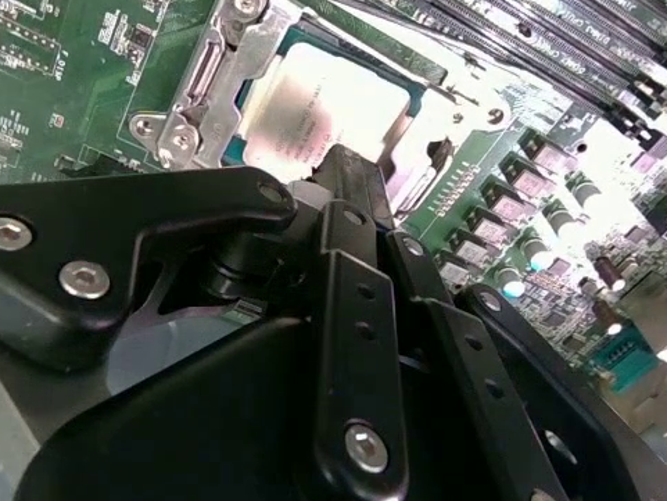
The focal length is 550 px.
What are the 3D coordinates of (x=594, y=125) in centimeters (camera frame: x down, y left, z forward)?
(-4.0, -8.2, 17.5)

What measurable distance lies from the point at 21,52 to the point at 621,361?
244 mm

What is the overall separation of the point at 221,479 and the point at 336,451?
1.3 centimetres

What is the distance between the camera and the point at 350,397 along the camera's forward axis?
0.07 m

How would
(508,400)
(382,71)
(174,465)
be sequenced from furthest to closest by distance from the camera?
(382,71)
(508,400)
(174,465)

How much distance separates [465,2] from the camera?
14.9 cm

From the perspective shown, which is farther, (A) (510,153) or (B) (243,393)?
(A) (510,153)

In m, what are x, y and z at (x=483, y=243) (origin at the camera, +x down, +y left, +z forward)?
(-0.003, -0.052, 0.195)

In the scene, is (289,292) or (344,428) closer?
(344,428)

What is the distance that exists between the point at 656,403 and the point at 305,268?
176 millimetres

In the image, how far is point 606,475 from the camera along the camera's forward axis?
91 millimetres

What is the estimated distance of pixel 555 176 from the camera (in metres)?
0.18

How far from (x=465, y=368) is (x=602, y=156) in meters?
0.12

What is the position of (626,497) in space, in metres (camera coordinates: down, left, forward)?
(0.037, -0.044, 0.086)

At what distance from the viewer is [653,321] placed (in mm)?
203

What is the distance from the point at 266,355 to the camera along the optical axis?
0.265ft

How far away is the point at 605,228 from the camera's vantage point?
19.8 cm

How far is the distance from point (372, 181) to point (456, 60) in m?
0.04

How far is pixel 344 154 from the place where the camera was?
0.15 meters

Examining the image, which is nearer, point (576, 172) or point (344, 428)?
point (344, 428)

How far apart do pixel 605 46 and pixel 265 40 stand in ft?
0.32

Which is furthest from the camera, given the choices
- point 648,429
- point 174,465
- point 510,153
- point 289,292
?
point 648,429

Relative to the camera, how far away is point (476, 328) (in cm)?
10.1
